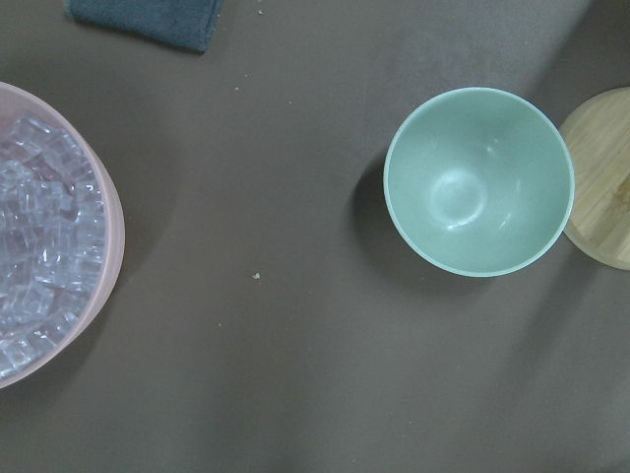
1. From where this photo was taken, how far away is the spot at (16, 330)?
roughly 0.31 metres
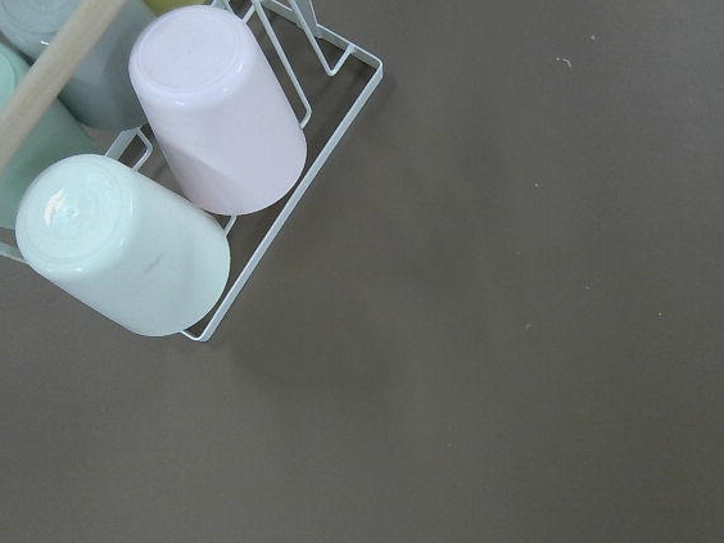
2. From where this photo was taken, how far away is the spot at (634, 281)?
roughly 0.39 metres
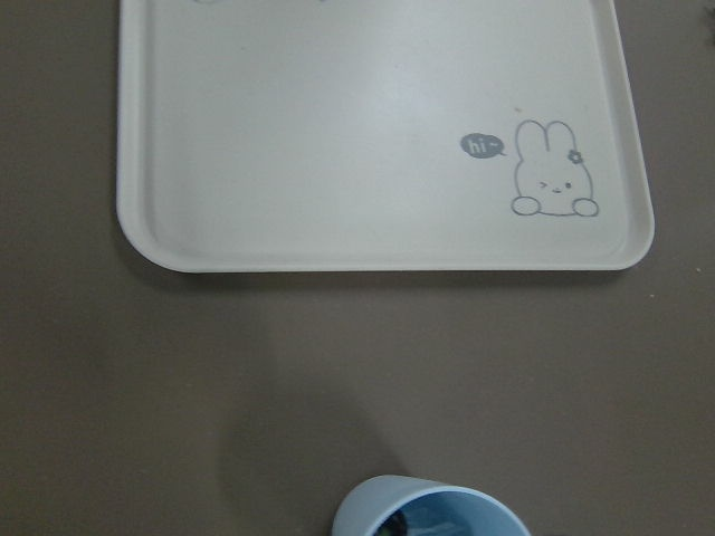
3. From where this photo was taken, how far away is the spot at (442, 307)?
roughly 0.29 metres
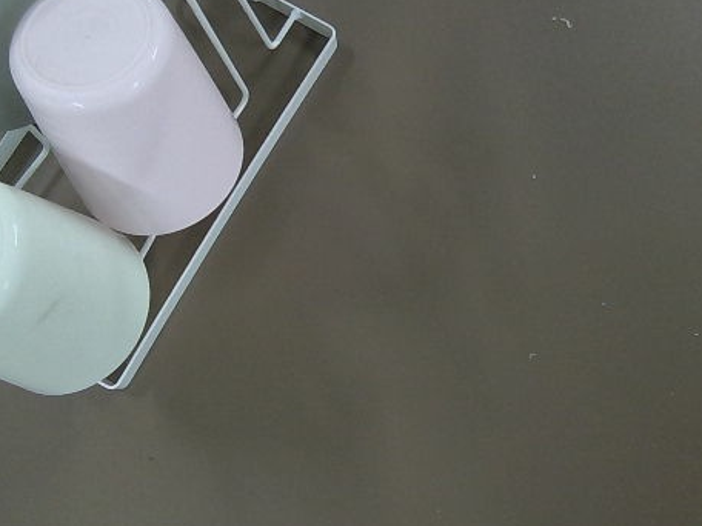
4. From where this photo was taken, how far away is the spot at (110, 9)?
roughly 0.24 metres
